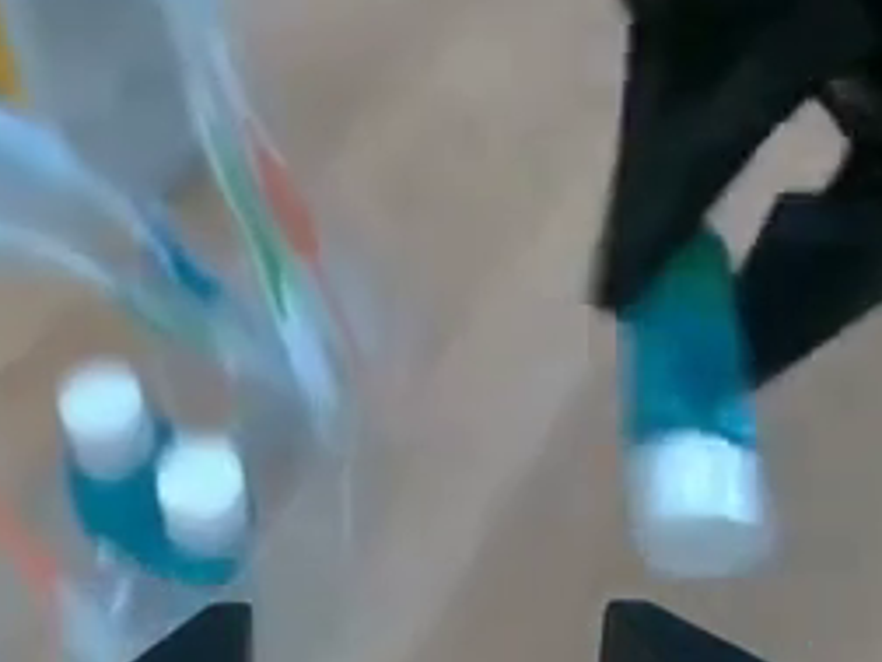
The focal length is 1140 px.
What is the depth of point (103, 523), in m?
0.304
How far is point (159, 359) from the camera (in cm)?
42.9
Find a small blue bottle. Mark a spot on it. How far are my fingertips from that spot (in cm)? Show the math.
Where the fingertips would meet: at (422, 640), depth ≈ 11.0 cm
Small blue bottle: at (670, 355), depth ≈ 25.4 cm
Ahead = object depth − fingertip depth = 25.4 − 11.0 = 14.4 cm
Right of the fingertips ≈ 6.9 cm
Down from the fingertips ≈ -3.8 cm
Straight-line distance = √(ahead² + right² + down²) = √(14.4² + 6.9² + (-3.8)²) = 16.4 cm
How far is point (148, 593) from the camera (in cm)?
30.7
